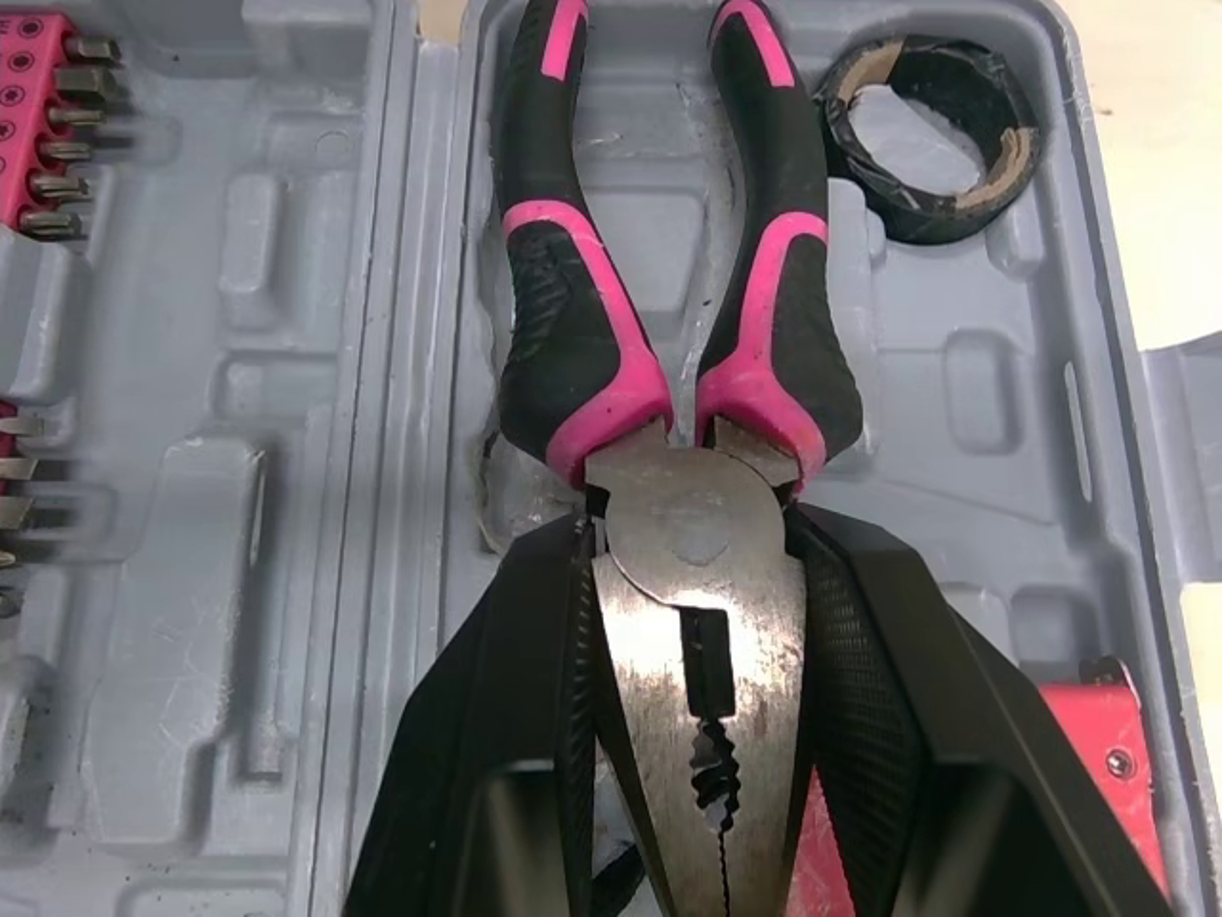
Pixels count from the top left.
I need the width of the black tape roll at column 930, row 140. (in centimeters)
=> I'd put it at 4.4 centimeters.
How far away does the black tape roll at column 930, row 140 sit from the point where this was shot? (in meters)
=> It's about 0.155 meters away.
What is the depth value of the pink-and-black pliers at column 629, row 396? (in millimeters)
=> About 95 millimeters from the camera.
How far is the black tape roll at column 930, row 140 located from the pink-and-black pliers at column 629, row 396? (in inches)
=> Best guess: 4.2 inches.
